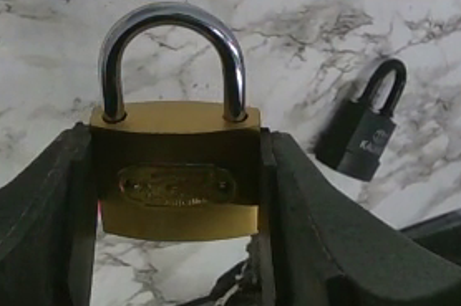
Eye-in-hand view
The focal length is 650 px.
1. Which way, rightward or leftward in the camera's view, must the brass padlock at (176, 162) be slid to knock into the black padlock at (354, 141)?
rightward
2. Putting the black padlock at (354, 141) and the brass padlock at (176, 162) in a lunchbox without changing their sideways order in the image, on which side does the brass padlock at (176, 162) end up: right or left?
left
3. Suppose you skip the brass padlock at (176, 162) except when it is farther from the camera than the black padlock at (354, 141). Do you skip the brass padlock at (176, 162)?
yes
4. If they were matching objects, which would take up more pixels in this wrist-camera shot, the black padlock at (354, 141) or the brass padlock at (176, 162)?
the brass padlock
